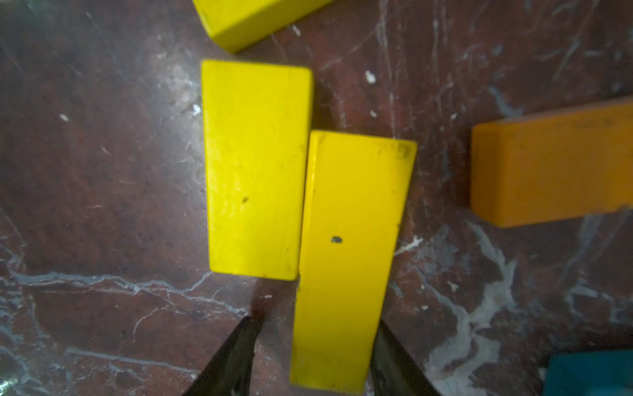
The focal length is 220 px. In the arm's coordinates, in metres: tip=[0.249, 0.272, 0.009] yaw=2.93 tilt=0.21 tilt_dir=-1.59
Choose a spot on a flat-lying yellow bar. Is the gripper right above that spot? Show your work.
Flat-lying yellow bar: pixel (345, 240)
Going straight down, the gripper lands at: (310, 326)
Error right in the image ≈ 0.011 m
Error up in the image ≈ 0.044 m
Image right, in the arm's axes = (cos(yaw), sin(yaw)) = (cos(2.93), sin(2.93)) = (-0.978, 0.210)
Image up, in the arm's axes = (-sin(yaw), cos(yaw)) = (-0.210, -0.978)
Move = error right · image right + error up · image up = 0.011 · (-0.978, 0.210) + 0.044 · (-0.210, -0.978) = (-0.020, -0.041) m
Target = tip + move = (0.249, 0.272) + (-0.020, -0.041) = (0.229, 0.231) m
Length of the move = √((-0.020)² + (-0.041)²) = 0.046 m
Lined up (within 0.02 m)? 0.046 ≥ 0.02, so no
